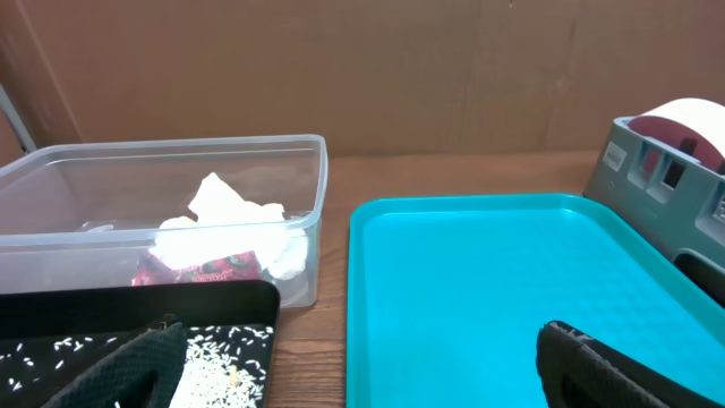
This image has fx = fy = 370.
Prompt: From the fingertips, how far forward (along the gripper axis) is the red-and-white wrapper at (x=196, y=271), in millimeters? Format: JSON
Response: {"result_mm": 161}

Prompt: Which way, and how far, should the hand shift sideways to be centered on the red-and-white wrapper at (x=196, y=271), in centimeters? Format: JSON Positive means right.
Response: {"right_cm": -12.8}

